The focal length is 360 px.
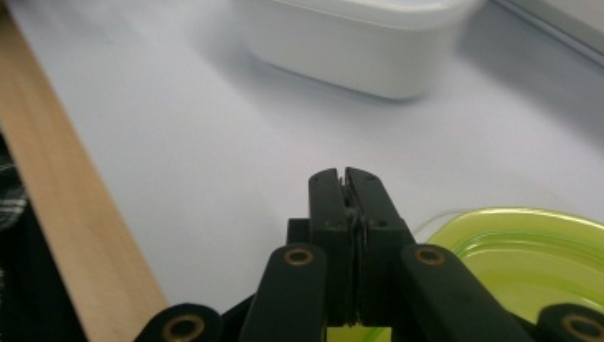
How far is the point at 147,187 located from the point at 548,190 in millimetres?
196

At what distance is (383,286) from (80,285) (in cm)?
17.9

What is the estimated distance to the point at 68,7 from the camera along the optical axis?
261mm

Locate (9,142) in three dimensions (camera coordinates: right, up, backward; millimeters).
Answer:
(-193, 18, -240)

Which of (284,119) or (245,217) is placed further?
(284,119)

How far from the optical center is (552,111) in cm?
17.7

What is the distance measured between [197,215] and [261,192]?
34mm

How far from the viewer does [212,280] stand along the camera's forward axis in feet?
0.537

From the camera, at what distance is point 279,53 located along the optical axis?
19.4cm

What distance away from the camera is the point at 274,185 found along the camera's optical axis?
7.08 inches

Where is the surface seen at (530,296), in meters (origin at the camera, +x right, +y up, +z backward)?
(0.084, -0.046, -0.129)

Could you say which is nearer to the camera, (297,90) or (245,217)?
(245,217)

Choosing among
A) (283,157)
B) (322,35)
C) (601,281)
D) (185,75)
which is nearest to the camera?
(601,281)

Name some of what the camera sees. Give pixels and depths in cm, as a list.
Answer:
- wooden strip (63, 204): 21.3 cm
- translucent yellow-green lid (530, 261): 13.1 cm

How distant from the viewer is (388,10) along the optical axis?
136mm

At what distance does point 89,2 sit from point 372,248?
0.283m

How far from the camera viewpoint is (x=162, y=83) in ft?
0.717

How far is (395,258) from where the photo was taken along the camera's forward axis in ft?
0.238
